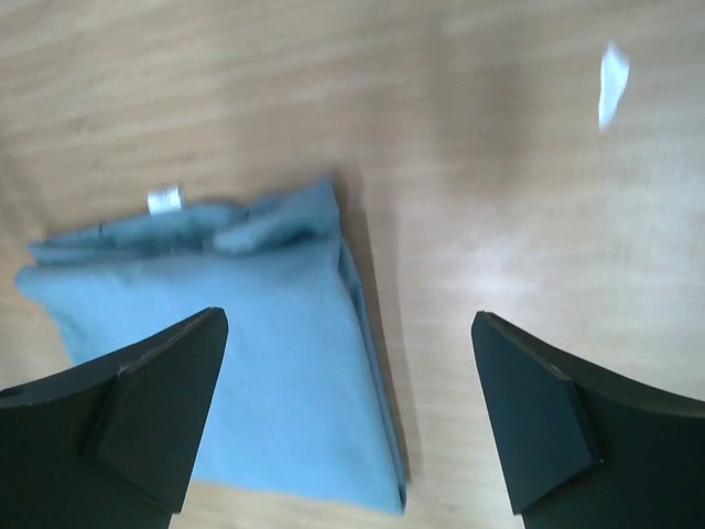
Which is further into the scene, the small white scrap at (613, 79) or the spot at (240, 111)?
spot at (240, 111)
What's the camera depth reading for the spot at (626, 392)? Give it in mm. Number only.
75
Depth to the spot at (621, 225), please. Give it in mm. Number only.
193
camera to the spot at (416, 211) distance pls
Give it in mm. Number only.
225
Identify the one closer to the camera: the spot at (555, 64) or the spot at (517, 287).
spot at (555, 64)
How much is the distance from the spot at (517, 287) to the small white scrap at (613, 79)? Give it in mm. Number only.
102
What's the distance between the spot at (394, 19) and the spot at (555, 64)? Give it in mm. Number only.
73
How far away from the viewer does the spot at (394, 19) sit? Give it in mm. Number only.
194
